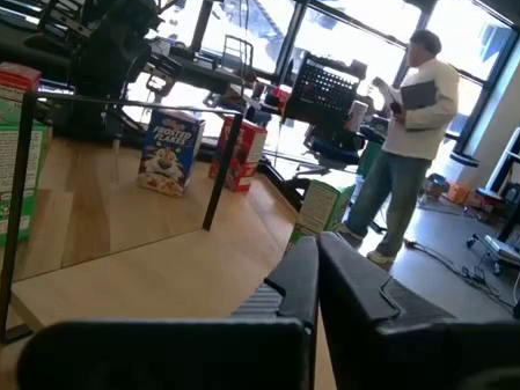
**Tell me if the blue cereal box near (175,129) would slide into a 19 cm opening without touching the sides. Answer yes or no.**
Yes

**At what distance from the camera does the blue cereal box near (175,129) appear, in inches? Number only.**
21.5

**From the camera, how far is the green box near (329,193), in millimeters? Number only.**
468

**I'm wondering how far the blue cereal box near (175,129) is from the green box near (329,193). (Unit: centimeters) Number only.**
24.4

